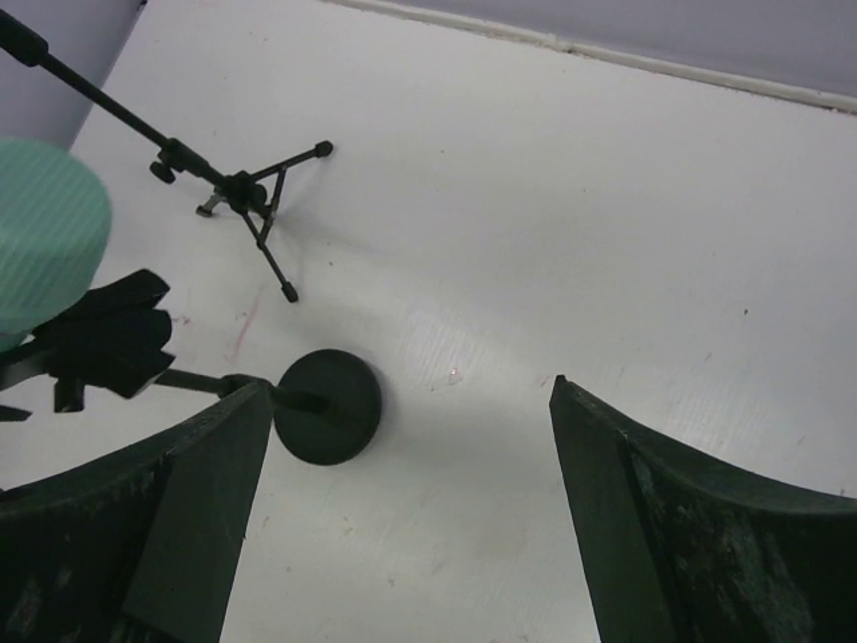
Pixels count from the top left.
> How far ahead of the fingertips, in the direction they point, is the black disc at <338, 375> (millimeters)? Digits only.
217
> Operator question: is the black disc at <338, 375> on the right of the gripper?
no
